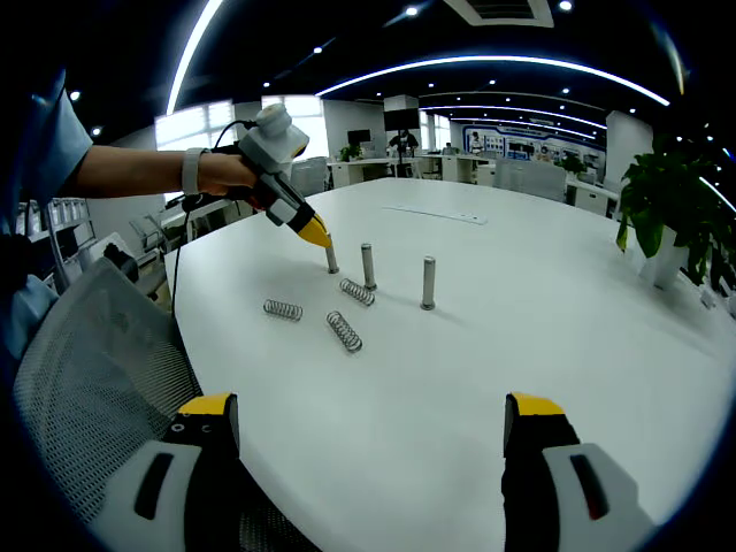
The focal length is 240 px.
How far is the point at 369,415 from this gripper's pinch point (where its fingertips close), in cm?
5.2

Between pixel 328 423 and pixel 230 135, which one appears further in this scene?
pixel 230 135

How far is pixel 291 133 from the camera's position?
23.7 cm

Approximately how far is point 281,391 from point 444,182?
1122mm

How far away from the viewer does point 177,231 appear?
175.1 cm

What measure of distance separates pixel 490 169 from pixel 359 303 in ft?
8.76

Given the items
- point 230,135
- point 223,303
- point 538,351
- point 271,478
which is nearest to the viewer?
point 271,478

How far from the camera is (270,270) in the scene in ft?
1.26

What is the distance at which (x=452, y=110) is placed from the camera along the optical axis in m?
5.55

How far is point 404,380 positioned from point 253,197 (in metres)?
0.27

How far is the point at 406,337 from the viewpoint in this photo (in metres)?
0.23

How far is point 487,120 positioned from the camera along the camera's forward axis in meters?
5.39

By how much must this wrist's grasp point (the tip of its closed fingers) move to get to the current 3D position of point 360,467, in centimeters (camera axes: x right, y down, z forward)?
(-1.2, 5.8, 0.1)

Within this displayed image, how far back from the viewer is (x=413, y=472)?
0.12 m

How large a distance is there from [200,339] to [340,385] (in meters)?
0.20

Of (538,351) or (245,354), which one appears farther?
(245,354)

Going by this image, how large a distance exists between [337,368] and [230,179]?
243mm

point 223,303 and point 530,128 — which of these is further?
point 530,128

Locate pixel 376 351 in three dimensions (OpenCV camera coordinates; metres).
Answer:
(0.004, 0.062, 0.219)

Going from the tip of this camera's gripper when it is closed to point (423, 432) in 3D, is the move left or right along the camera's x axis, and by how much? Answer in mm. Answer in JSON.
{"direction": "right", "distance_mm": 32}

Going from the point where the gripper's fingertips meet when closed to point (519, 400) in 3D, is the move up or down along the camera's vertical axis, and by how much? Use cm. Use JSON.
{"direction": "up", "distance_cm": 1.7}

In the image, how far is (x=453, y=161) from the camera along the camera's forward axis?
4.37 m

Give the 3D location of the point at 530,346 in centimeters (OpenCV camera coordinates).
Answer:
(15.5, 6.1, 19.7)

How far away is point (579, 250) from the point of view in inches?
14.59

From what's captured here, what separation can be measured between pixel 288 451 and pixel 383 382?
3.74 inches

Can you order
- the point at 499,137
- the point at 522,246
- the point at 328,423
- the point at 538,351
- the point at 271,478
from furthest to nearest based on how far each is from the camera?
the point at 499,137 → the point at 522,246 → the point at 538,351 → the point at 328,423 → the point at 271,478

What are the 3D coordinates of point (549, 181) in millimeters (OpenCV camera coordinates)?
(985, -578, 1002)
